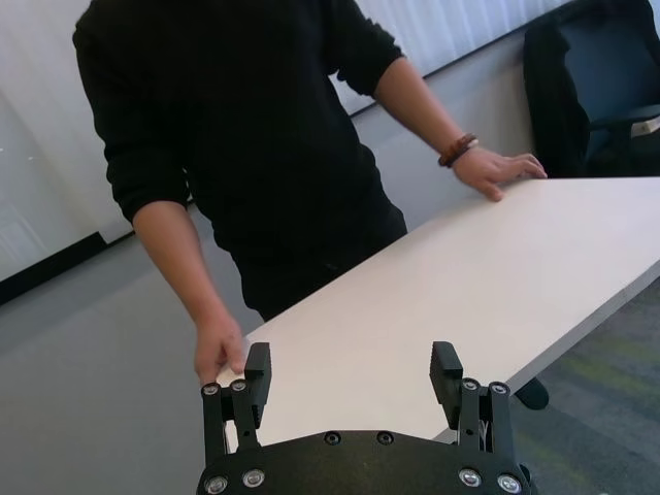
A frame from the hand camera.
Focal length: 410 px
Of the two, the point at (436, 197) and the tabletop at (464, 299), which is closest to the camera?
It looks like the tabletop at (464, 299) is nearer.
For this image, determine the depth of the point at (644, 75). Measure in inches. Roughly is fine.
Roughly 69 inches from the viewpoint.
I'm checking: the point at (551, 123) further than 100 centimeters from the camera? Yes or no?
yes
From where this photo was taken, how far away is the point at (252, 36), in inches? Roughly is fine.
Close to 26 inches.
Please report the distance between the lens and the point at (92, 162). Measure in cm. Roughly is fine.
The point at (92, 162) sits about 120 centimeters away.
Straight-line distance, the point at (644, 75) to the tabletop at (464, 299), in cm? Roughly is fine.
The distance is about 189 centimeters.
